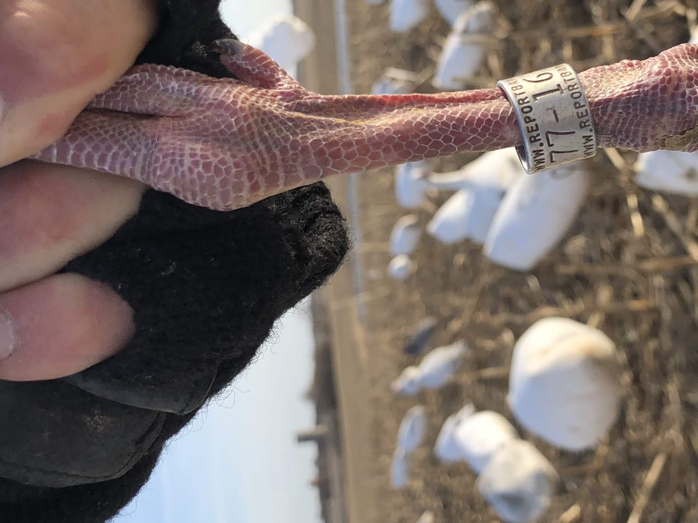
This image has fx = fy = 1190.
gripper aperture needed for the silver band on leg? Roughly is fine. Answer in a sentence. It's about 14 millimeters across.
Give the depth of the silver band on leg relative to the camera. Roughly is fine. Answer in a sentence. It's 175 millimeters away.
